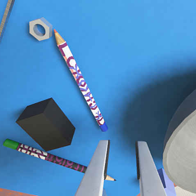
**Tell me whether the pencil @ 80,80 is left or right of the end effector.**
left

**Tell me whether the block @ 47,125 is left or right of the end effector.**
left

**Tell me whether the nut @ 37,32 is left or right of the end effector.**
left

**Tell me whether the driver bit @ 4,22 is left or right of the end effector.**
left

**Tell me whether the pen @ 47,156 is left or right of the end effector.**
left

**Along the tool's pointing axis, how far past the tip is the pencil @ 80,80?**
The pencil @ 80,80 is 3.4 cm ahead.

